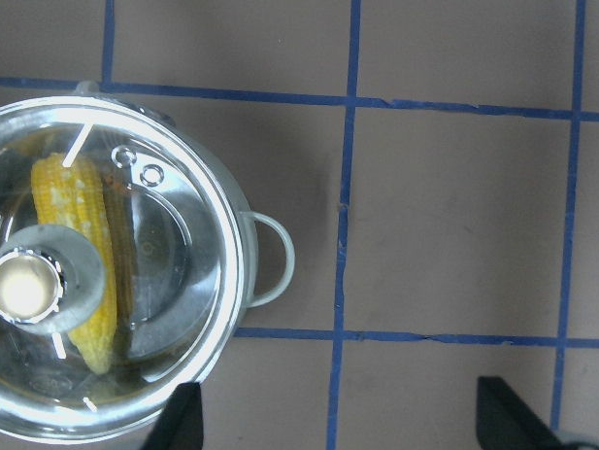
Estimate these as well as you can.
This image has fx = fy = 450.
Operator: Give me the range from the camera to the spot at pixel (282, 135). Report lengths in cm. Return JSON.
Robot: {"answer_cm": 45.1}
Operator: Does the spot at pixel (19, 144) fall at a range of less than 48 cm from the camera? Return JSON.
Robot: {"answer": true}
Operator: Check: the spot at pixel (143, 30) nearer than 23 cm to camera? Return JSON.
Robot: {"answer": false}
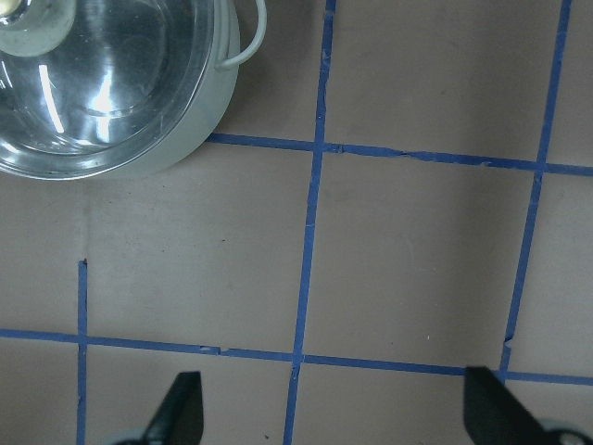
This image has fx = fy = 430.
Operator: Give me the range from the camera to the spot at pixel (16, 114). Report lengths in cm. Return JSON.
Robot: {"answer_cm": 36.7}
Operator: Does the spot at pixel (555, 322) fall at a range of less than 80 cm from the camera? Return JSON.
Robot: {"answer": true}
Operator: Check: the spot at pixel (412, 366) nearer than 20 cm to camera? Return JSON.
Robot: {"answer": false}
